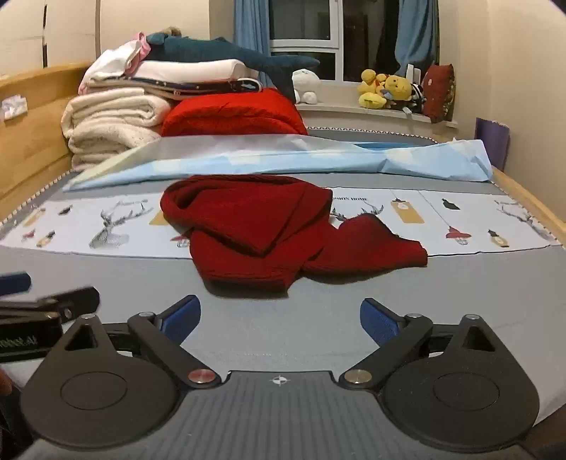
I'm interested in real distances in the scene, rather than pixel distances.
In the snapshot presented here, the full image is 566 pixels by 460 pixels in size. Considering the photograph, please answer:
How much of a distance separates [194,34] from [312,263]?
4.902 ft

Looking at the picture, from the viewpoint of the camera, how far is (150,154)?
2.974ft

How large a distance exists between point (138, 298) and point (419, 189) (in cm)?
80.2

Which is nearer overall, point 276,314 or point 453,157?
point 276,314

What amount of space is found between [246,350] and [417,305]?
27.2cm

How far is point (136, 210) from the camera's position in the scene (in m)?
0.675

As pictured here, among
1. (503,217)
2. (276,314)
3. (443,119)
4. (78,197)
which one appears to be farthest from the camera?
(443,119)

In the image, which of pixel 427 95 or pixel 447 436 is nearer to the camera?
pixel 447 436

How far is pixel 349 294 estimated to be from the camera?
40.7 cm

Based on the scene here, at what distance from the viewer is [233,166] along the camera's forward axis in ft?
2.920

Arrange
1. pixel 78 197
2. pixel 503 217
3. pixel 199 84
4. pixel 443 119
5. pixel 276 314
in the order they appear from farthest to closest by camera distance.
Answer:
pixel 443 119
pixel 199 84
pixel 78 197
pixel 503 217
pixel 276 314

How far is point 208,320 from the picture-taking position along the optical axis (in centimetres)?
37.3

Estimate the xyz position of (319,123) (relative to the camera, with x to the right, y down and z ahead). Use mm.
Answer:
(215, -648, 1382)

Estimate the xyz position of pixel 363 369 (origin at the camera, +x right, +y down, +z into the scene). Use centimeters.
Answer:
(2.1, 3.4, 6.1)

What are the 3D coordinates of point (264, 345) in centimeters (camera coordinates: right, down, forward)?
(-2.2, 14.3, 33.6)

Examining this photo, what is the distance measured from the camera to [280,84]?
1042 mm

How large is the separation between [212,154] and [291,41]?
164.3cm

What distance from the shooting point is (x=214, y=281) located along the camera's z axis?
17.38 inches

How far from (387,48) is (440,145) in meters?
1.447

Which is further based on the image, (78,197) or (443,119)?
(443,119)

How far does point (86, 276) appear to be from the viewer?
44.2 cm

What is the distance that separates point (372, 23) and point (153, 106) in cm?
196.8

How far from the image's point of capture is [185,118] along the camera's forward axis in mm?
893
